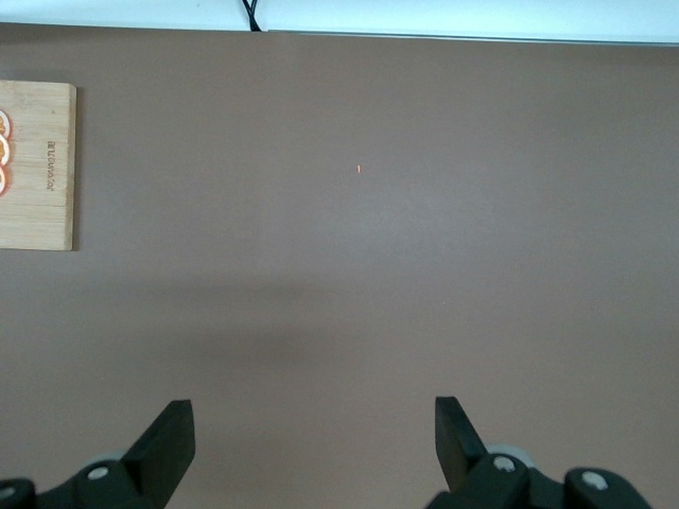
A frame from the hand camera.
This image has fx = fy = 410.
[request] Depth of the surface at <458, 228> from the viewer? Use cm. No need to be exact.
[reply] 59 centimeters.
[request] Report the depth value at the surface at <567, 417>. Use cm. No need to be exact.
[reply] 60 centimeters.
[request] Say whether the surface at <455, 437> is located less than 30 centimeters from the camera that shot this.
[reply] Yes.
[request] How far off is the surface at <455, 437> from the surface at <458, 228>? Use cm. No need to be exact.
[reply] 50 centimeters.
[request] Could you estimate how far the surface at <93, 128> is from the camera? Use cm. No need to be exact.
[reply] 59 centimeters.
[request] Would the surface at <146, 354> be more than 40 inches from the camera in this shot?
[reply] No.
